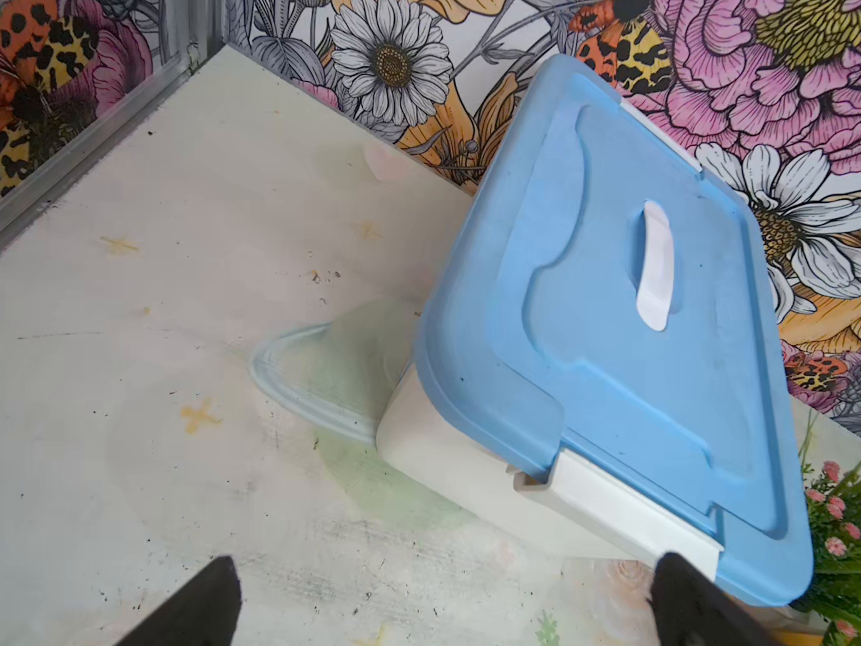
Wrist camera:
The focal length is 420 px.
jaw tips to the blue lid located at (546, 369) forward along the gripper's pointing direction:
11cm.
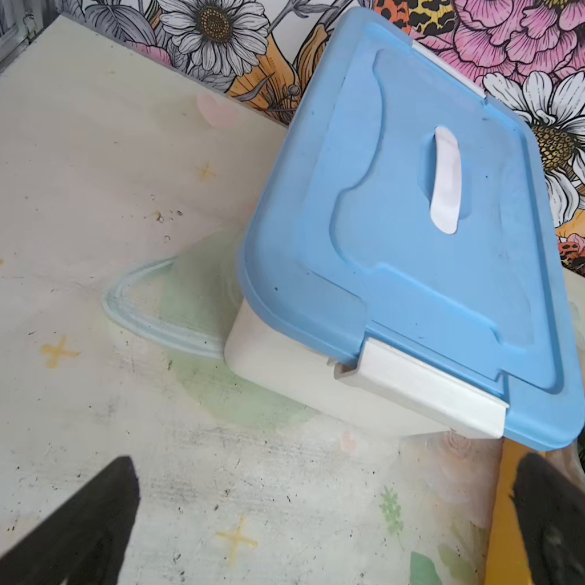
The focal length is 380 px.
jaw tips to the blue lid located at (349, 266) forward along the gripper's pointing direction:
13cm.
